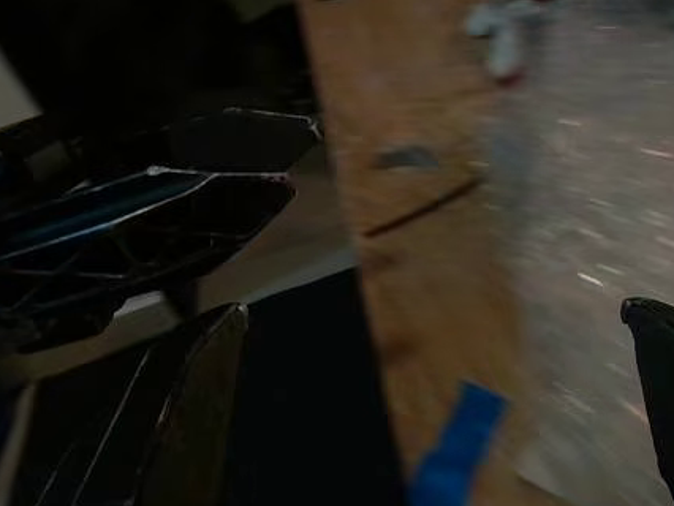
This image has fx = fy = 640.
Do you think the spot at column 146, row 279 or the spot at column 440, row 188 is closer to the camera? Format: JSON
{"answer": "spot at column 146, row 279"}
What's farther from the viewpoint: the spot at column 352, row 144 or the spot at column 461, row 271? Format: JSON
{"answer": "spot at column 352, row 144"}
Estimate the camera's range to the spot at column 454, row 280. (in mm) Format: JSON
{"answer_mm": 231}
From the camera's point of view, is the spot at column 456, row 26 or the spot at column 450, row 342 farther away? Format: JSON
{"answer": "spot at column 456, row 26"}
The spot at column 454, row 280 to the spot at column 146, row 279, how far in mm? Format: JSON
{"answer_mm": 115}
